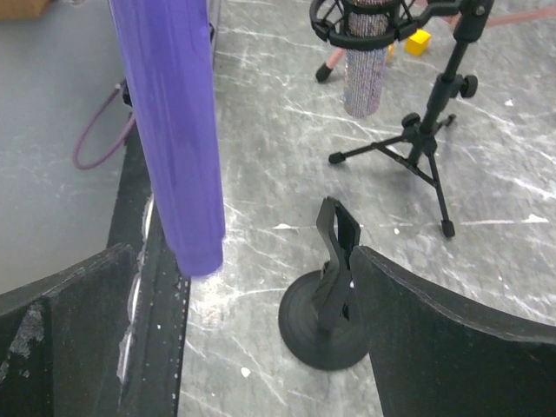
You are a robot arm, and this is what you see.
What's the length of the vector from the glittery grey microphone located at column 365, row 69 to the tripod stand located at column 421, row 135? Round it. 5 inches
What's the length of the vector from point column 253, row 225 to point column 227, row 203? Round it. 2 inches
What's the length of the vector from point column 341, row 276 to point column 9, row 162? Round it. 23 inches
